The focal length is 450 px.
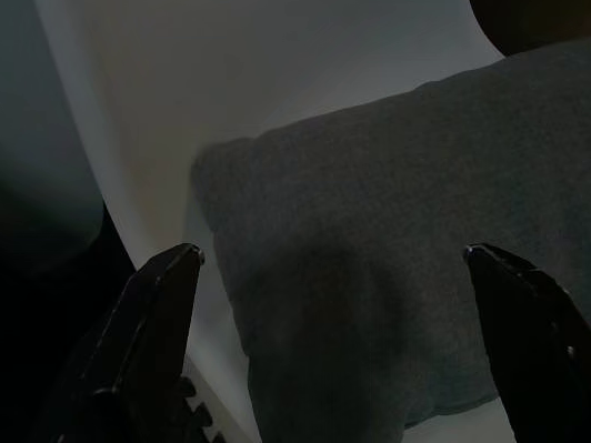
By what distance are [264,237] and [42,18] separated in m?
0.168

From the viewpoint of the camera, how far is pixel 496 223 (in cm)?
28.4

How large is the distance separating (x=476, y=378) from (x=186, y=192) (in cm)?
23.1

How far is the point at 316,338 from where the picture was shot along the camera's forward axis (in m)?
0.268

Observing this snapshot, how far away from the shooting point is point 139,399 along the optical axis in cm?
7.2

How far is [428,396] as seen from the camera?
265 millimetres

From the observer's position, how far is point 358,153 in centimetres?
30.8

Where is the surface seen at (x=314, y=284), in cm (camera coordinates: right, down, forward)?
(1.2, 3.8, 27.4)

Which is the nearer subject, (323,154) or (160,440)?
(160,440)

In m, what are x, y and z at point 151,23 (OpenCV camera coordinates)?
(-0.087, -0.120, 0.271)

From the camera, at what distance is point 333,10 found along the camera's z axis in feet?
1.198

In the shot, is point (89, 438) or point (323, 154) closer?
point (89, 438)

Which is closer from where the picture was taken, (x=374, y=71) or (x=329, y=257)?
(x=329, y=257)

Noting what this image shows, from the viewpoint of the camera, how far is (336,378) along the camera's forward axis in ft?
0.861

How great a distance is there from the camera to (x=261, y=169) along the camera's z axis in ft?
1.040

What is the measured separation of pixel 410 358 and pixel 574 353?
0.203 meters

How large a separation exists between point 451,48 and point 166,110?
29.7 cm

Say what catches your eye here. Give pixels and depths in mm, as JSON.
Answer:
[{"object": "white seat", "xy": [220, 68], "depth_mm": 324}, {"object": "pillow", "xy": [431, 245], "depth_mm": 278}]
